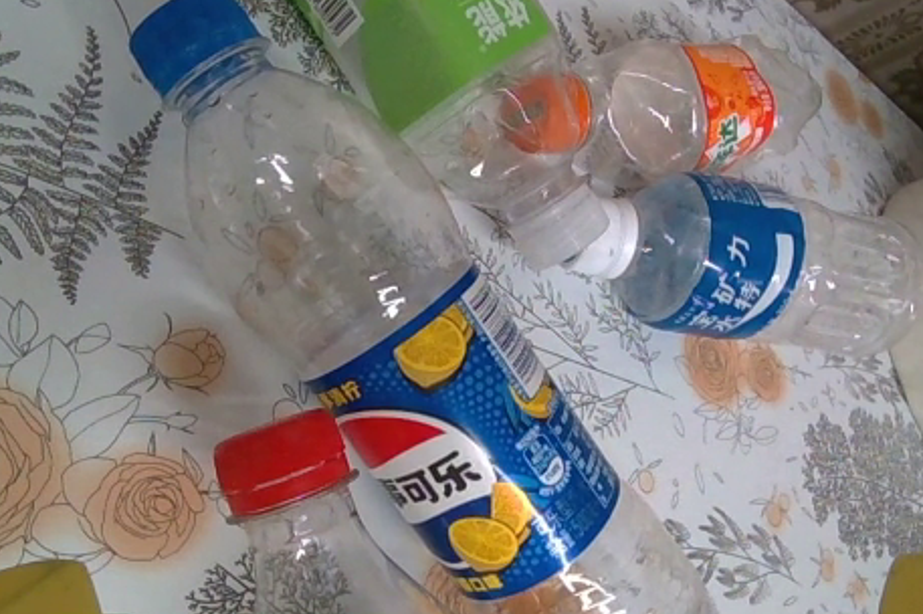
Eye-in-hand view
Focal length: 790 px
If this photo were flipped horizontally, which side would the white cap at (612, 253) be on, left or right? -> left
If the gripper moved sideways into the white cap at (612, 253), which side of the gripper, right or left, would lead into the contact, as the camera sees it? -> right
